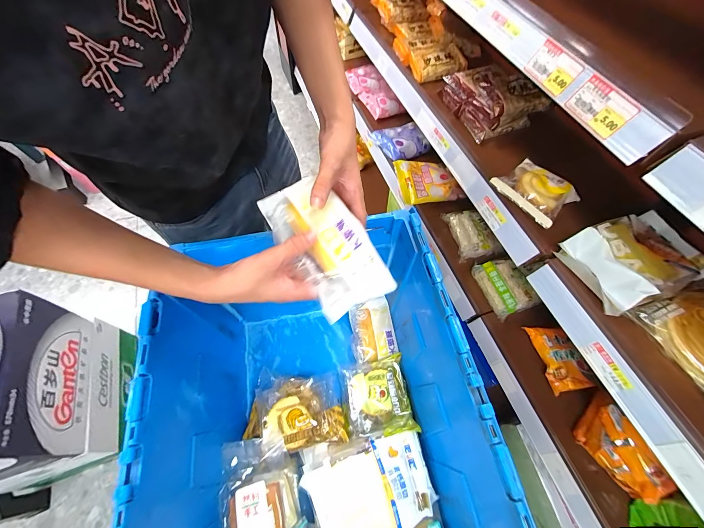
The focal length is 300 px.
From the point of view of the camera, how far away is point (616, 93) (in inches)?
12.69

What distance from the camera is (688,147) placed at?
11.18 inches

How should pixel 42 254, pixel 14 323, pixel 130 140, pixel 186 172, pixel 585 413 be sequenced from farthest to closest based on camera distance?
pixel 14 323
pixel 585 413
pixel 186 172
pixel 42 254
pixel 130 140

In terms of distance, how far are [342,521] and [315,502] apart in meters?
0.049

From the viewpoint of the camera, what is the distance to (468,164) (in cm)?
59.1

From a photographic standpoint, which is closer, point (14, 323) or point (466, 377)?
point (466, 377)

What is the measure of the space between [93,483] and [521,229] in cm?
139.7

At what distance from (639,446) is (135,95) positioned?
31.83 inches

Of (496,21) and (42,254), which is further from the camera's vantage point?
(496,21)

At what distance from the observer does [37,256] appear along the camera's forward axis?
0.890ft

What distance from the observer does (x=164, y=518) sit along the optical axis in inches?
13.76

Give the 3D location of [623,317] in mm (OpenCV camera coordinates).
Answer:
(394, 78, 434)

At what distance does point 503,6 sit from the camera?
1.402ft

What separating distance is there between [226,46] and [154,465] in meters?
0.456

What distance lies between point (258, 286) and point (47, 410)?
31.12 inches

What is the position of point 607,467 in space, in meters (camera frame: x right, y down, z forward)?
(0.469, 0.373, 0.549)

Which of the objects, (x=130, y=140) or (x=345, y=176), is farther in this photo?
(x=345, y=176)

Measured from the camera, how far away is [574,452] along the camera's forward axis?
60.7cm

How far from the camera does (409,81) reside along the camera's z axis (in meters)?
0.721

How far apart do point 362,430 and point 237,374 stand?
0.887ft

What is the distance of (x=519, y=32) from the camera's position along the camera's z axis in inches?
15.96

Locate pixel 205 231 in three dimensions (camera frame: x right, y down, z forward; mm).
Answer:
(-243, -54, 496)

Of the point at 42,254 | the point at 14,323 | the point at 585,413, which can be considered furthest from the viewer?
the point at 14,323
